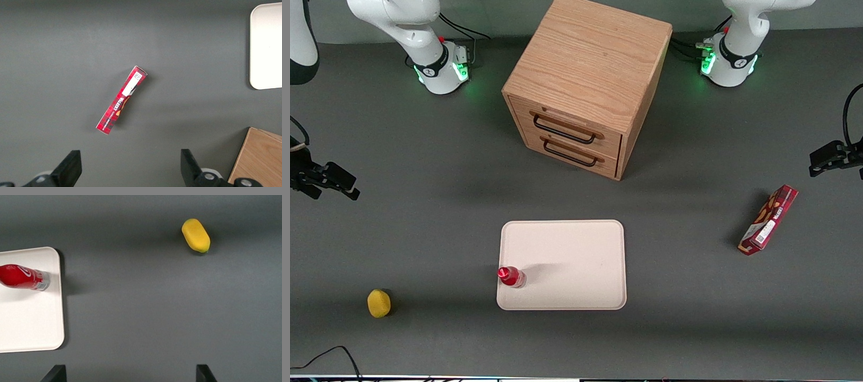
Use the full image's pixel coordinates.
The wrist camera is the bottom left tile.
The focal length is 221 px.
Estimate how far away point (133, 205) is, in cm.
56.7
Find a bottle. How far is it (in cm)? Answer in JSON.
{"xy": [13, 276], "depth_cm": 45.1}
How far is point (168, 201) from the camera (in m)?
0.559
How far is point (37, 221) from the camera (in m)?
0.589
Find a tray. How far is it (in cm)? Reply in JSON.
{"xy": [9, 321], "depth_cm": 58.2}
